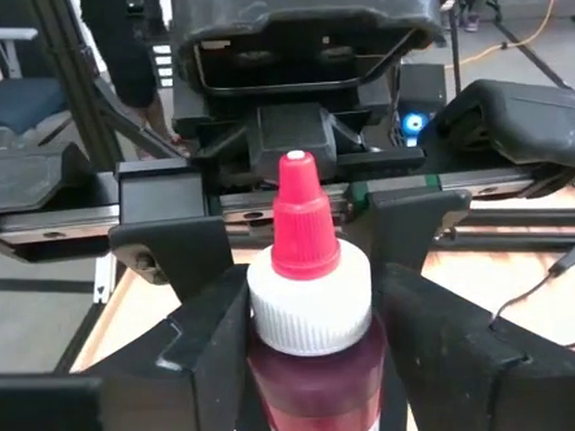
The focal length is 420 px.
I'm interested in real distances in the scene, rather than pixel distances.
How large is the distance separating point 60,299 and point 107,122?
1.457 m

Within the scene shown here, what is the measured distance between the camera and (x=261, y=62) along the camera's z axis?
94mm

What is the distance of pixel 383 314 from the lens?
0.102 metres

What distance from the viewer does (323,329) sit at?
0.083m

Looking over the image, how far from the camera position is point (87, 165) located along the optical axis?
115 millimetres

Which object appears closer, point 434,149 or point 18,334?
point 434,149

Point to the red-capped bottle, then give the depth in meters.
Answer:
(312, 326), 0.083 meters

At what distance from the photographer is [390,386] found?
4.45 inches

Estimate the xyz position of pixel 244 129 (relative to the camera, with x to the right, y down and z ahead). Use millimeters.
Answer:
(-12, -23, 113)

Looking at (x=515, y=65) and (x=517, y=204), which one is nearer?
(x=517, y=204)

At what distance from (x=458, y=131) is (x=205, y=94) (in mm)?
79

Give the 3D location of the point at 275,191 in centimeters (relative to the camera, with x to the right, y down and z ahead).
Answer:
(-0.4, -0.7, 13.1)

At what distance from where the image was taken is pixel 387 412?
4.46 inches

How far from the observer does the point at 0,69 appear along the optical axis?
2.396 meters

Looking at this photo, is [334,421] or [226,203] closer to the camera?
[334,421]

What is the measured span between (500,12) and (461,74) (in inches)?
68.38

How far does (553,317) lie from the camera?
19.33 inches

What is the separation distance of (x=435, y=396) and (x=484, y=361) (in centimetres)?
2.1
